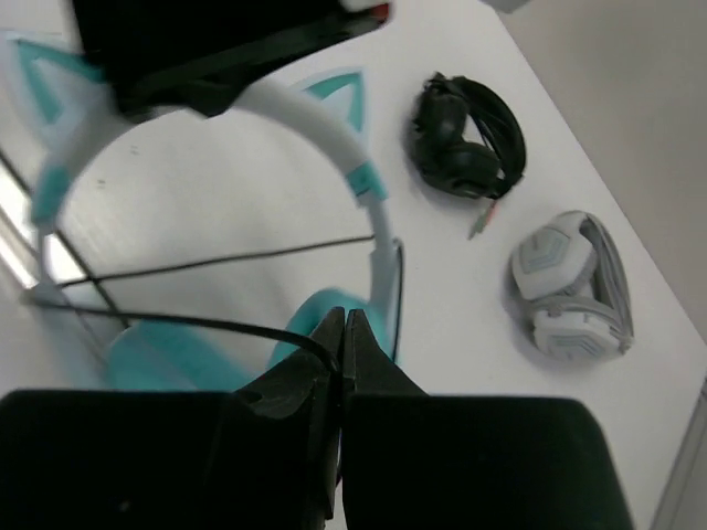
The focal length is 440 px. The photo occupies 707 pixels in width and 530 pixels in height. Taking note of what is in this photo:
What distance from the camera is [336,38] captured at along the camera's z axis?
137mm

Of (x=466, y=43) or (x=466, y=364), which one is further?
(x=466, y=43)

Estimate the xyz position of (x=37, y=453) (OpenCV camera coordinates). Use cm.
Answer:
(-2.3, 1.4, 3.1)

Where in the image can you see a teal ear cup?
[320, 315]

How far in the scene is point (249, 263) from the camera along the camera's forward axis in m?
0.397

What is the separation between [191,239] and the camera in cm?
37.9

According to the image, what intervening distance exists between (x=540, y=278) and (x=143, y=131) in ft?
1.418

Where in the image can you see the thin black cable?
(210, 325)

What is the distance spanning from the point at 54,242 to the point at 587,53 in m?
0.713

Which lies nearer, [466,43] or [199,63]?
[199,63]

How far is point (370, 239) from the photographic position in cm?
46.9

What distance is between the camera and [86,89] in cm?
18.1

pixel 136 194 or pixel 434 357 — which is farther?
pixel 434 357

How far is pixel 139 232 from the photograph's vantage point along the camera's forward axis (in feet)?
1.181

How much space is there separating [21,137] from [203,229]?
0.152m

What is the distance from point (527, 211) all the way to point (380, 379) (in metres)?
0.577

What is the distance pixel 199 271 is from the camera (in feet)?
1.231

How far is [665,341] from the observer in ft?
2.267

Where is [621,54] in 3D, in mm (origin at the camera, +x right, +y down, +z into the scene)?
(366, -294, 608)
